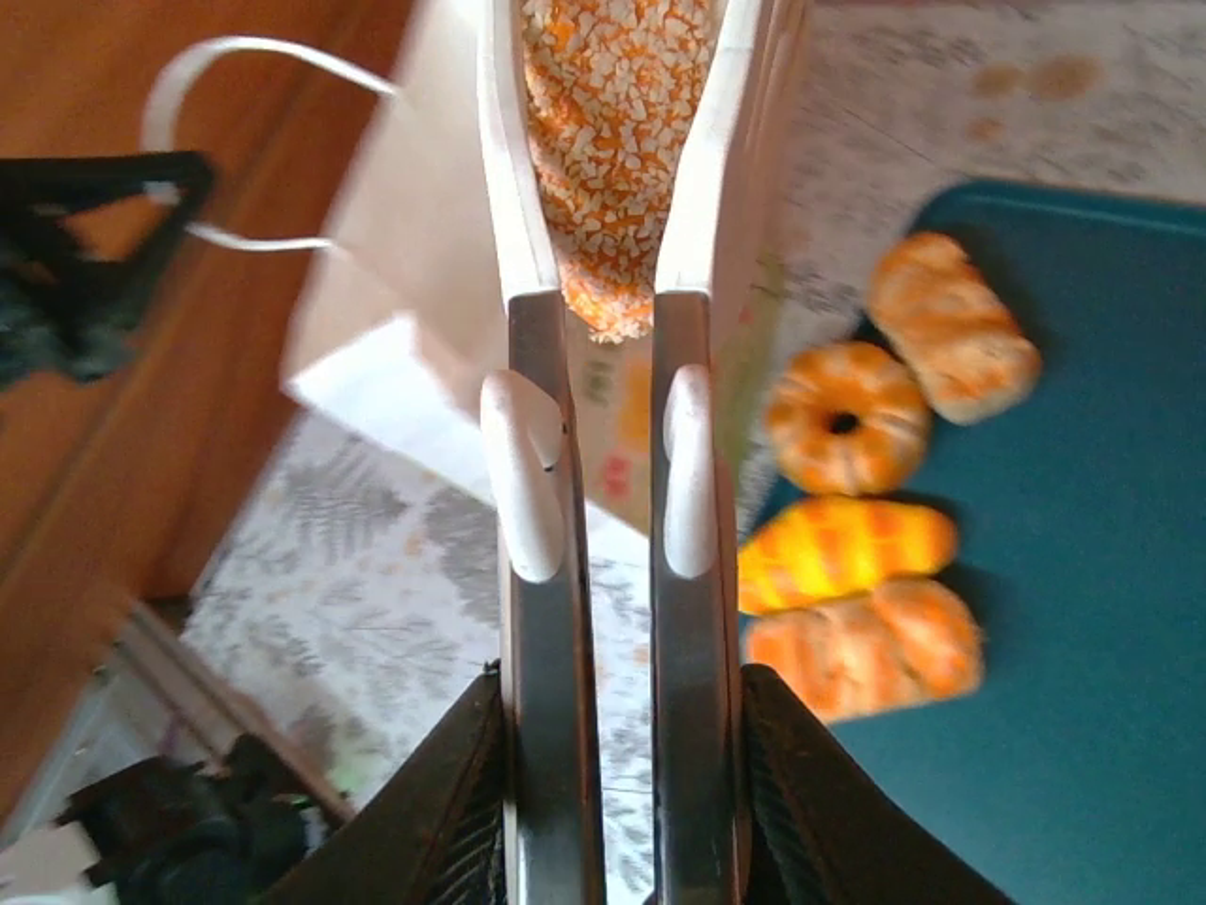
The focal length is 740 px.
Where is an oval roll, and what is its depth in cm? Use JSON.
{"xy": [956, 327], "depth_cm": 38.8}
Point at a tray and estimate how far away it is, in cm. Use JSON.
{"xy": [1093, 587], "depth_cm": 35.8}
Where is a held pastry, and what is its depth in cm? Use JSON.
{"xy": [607, 180], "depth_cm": 12.7}
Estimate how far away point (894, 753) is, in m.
0.373
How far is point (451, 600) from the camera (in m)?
0.538
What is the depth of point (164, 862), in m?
0.392
